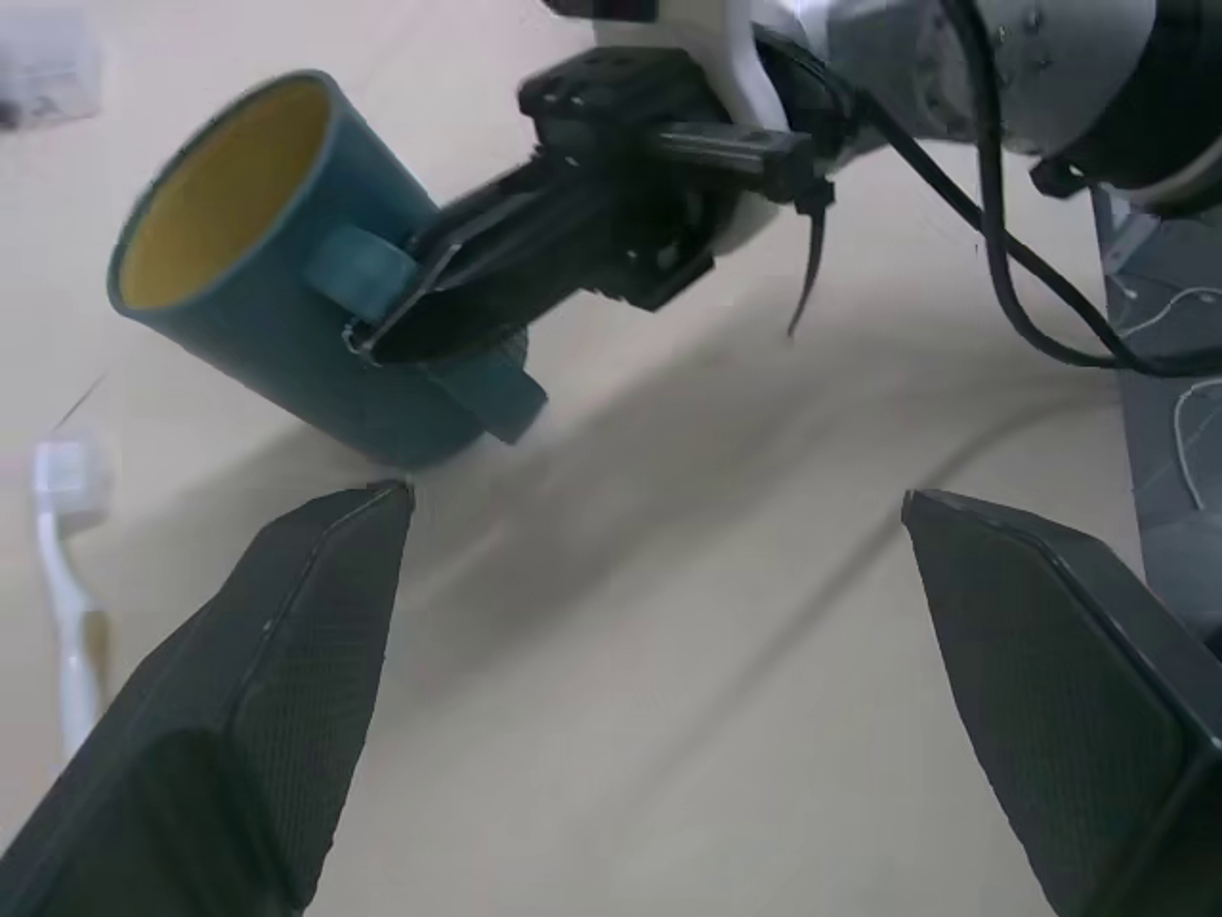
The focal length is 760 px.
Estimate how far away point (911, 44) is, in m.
0.217
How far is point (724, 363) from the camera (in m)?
0.294
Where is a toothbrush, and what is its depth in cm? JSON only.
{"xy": [67, 574], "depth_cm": 26.0}
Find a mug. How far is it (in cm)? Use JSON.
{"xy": [287, 268], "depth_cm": 17.6}
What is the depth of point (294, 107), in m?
0.204
